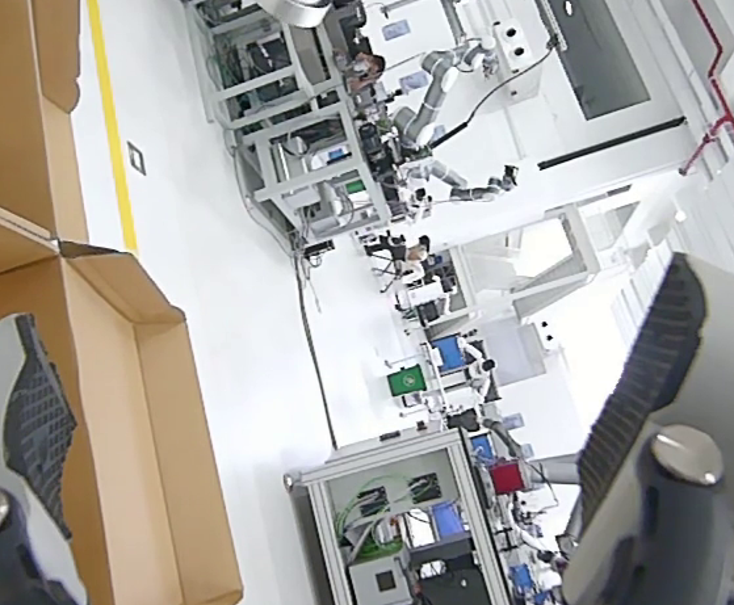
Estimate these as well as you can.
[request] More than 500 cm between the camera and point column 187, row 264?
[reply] no
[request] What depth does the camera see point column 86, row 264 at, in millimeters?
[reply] roughly 551 mm
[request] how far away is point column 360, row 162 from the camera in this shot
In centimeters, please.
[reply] roughly 388.7 cm
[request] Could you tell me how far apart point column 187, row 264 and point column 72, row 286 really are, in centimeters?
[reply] roughly 225.4 cm
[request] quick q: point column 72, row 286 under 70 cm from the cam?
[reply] yes
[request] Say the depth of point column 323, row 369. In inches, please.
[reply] roughly 171.5 in
